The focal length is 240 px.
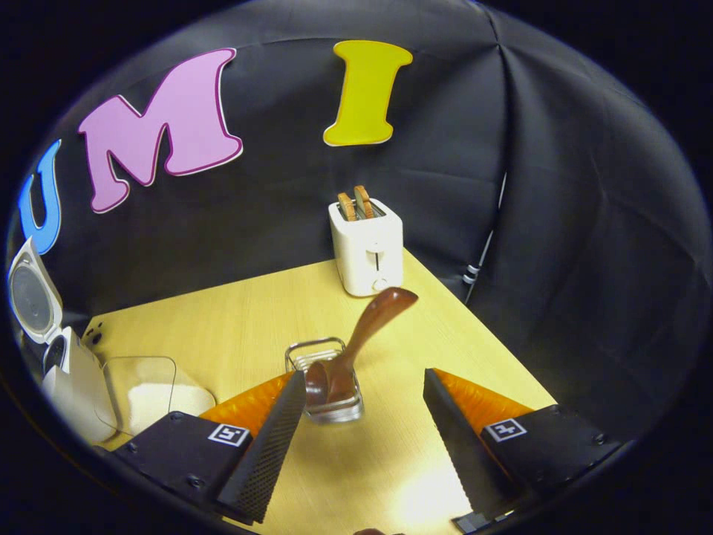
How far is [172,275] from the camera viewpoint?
468 millimetres

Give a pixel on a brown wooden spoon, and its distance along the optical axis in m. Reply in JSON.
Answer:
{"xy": [365, 331], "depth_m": 0.206}

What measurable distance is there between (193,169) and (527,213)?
71.8cm

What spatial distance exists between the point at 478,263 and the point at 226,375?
726mm

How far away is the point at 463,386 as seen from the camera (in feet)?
0.347

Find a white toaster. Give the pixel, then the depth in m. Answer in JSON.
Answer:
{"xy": [367, 249], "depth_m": 0.416}

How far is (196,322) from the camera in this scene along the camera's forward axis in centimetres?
44.4

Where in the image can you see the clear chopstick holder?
(333, 409)

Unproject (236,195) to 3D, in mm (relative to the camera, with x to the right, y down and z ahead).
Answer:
(-241, -165, 417)

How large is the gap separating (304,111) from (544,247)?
610 millimetres

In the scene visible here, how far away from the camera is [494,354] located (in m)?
0.323

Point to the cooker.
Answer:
[67,380]

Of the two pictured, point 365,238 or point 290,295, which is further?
point 290,295

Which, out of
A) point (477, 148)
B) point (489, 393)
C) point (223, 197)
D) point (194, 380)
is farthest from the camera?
point (477, 148)

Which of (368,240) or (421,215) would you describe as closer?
(368,240)

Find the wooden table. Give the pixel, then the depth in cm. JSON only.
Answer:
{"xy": [234, 319], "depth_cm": 45.2}

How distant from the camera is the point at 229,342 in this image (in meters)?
0.395

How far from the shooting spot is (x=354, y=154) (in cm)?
46.2

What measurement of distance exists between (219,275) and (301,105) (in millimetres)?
479

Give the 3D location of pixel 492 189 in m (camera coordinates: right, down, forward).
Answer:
(0.354, -0.233, 0.521)

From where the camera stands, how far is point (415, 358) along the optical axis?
34.3cm

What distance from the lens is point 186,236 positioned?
0.420 m
